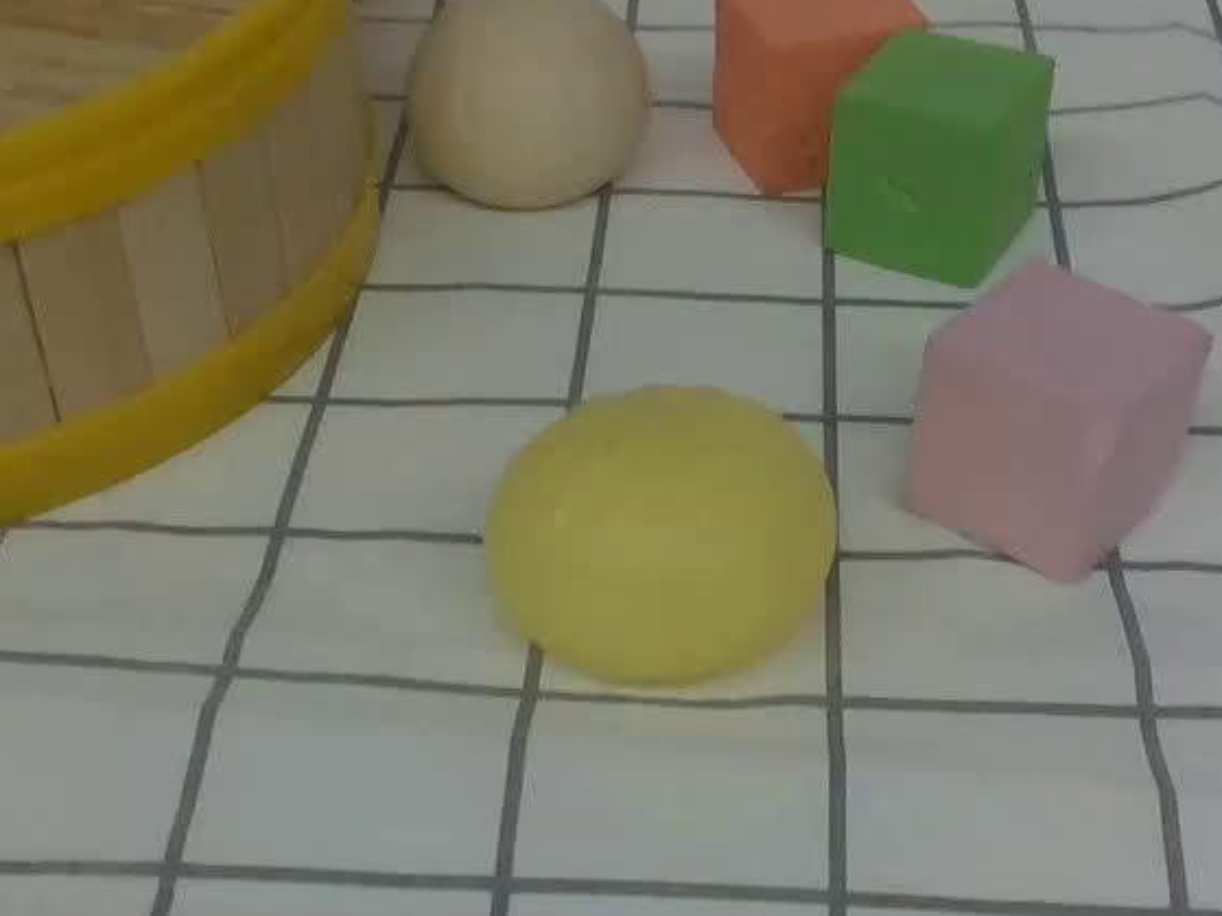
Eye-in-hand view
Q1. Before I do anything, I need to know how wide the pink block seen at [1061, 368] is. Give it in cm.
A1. Approximately 4.7 cm.

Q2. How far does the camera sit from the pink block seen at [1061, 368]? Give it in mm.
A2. Close to 317 mm.

